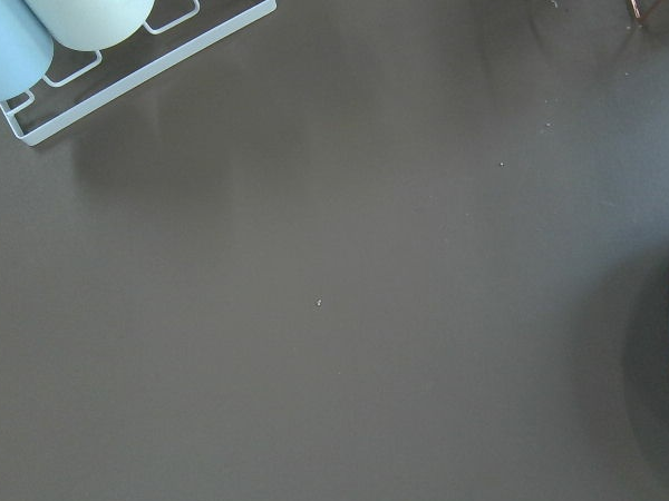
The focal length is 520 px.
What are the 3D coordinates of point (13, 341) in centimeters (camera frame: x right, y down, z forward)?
(-22.9, 6.5, 37.2)

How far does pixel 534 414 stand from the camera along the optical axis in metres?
0.35

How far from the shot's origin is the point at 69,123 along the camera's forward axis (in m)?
0.40

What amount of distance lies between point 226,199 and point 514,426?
0.26 metres

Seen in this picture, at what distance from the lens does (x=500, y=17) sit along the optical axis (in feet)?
1.36

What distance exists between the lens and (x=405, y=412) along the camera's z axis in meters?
0.35

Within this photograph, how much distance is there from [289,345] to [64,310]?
0.17 meters

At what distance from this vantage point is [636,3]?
41.3 centimetres

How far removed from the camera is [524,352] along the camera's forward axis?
360 millimetres

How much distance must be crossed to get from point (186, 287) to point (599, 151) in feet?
1.06

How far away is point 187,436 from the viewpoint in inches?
13.98

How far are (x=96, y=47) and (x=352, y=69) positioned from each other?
18.4 cm

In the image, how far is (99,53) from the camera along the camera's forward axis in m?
0.41

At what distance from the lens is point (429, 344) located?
0.36 metres

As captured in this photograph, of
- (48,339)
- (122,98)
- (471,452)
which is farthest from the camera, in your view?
(122,98)

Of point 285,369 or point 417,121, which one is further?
point 417,121

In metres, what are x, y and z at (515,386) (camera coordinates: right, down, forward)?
(0.125, 0.094, 0.355)

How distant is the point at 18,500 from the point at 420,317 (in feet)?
0.99

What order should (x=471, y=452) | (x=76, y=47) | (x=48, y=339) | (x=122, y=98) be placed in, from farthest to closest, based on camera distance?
(x=122, y=98)
(x=48, y=339)
(x=471, y=452)
(x=76, y=47)

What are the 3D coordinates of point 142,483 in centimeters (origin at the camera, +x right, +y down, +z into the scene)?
(-12.9, 15.7, 35.0)

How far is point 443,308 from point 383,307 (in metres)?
0.04

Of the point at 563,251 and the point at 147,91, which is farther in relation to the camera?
the point at 147,91

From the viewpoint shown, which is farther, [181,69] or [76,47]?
[181,69]
